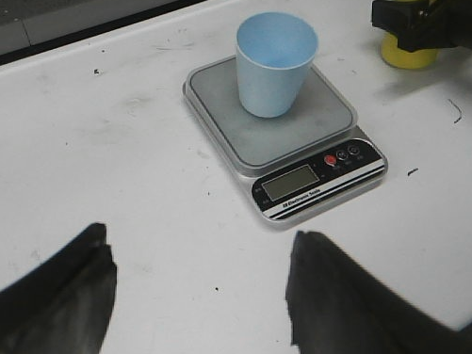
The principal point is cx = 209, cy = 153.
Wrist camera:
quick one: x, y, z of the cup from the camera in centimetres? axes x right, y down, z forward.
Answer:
(6.7, -10.9, 45.7)
